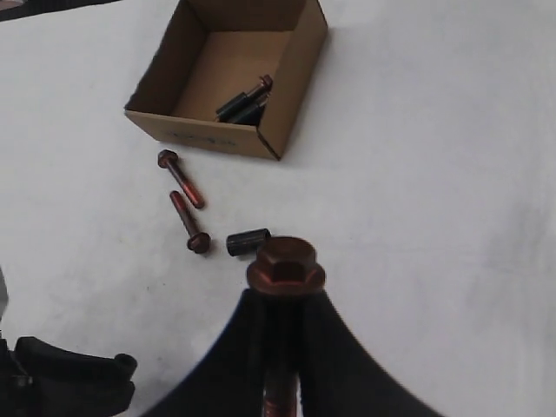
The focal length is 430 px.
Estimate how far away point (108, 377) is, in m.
0.246
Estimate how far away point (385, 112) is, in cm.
36.2
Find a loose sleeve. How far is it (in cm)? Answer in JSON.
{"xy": [248, 241], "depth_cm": 34.2}
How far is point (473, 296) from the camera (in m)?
0.282
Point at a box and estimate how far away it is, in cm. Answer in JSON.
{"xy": [204, 136], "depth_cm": 38.2}
